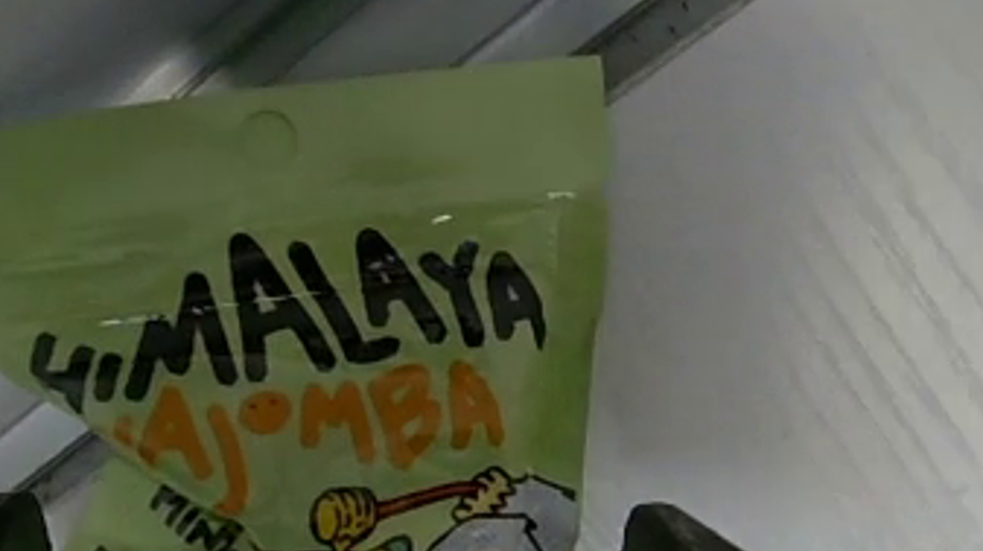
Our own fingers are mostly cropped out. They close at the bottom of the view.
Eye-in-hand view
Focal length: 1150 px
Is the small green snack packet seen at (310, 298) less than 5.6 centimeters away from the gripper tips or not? Yes.
